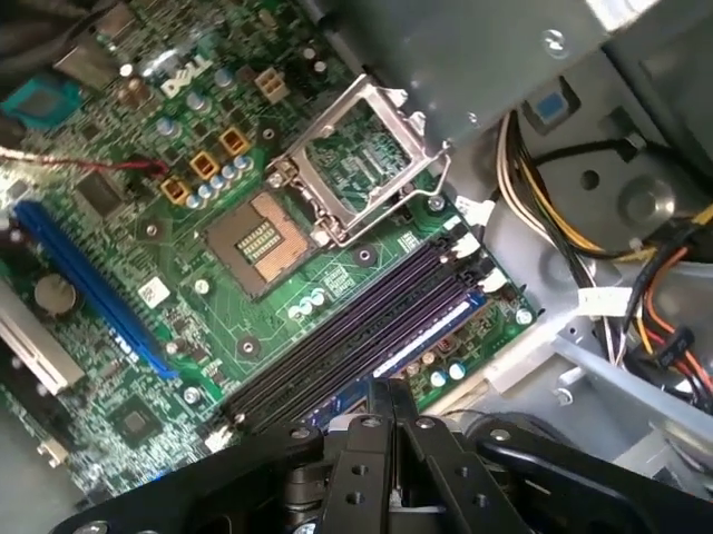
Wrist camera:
deeper of the point at (657, 426) and the point at (647, 223) = point at (647, 223)
real distance the point at (606, 185) to the point at (377, 284) (millimetres) = 129
range to the point at (160, 375) (millimetres) = 223
viewer distance to the point at (243, 268) (millimetres) = 215
